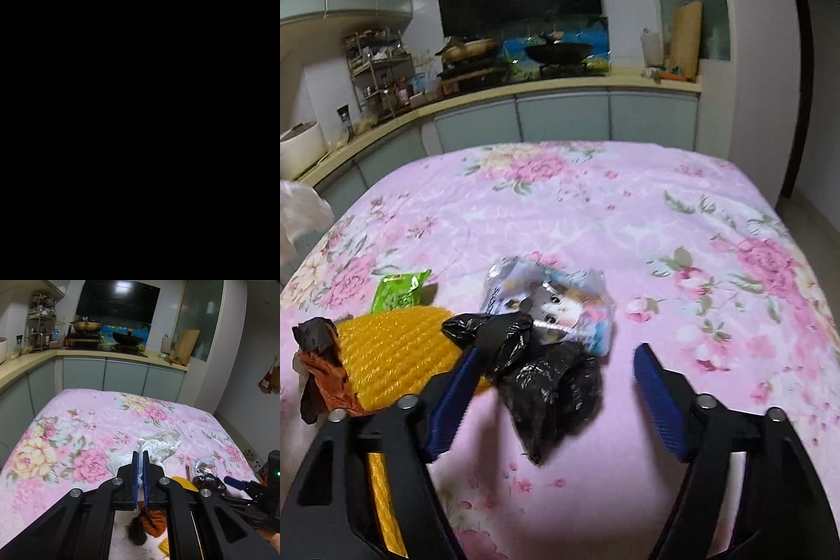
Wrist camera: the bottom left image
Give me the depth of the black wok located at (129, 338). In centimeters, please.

101.9 centimeters.

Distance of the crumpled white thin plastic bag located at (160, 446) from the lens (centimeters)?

13.3 centimeters.

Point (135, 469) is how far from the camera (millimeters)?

90 millimeters.

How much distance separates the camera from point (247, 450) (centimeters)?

145.5 centimeters.

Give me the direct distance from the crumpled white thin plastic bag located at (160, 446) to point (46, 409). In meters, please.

0.361 meters.

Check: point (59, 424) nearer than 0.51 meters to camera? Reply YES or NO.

YES.

